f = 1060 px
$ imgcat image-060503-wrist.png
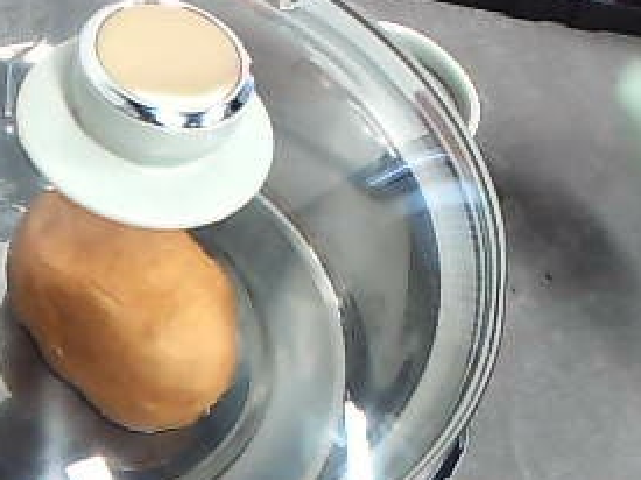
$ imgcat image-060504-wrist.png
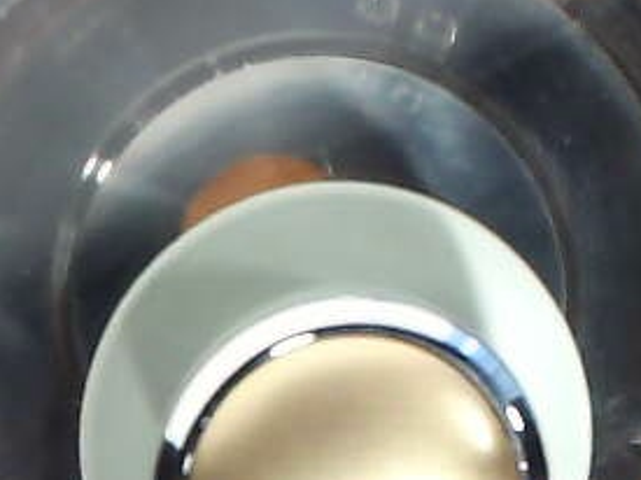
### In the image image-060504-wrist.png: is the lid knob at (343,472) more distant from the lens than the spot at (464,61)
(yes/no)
No

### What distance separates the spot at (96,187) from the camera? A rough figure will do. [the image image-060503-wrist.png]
28 centimeters

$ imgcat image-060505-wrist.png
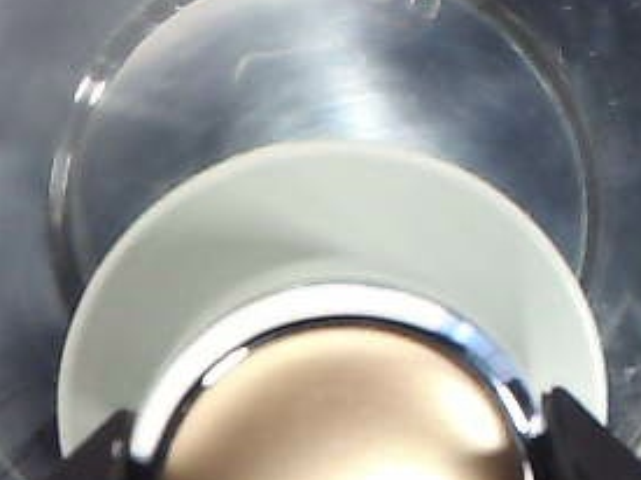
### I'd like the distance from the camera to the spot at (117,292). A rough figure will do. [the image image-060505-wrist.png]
12 centimeters

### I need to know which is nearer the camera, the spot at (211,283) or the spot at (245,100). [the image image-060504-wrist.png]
The spot at (211,283)

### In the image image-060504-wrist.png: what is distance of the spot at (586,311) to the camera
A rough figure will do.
28 centimeters

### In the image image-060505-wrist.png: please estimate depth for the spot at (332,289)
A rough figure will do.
9 centimeters

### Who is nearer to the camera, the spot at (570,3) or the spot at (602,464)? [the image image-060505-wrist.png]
The spot at (602,464)

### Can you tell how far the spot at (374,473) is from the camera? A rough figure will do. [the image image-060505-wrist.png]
9 centimeters

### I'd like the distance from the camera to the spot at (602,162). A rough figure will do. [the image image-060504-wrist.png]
26 centimeters

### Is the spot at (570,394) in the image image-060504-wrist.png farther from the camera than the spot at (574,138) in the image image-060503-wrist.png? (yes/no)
No

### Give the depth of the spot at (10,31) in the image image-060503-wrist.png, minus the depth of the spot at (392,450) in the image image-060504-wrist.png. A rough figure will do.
26 centimeters

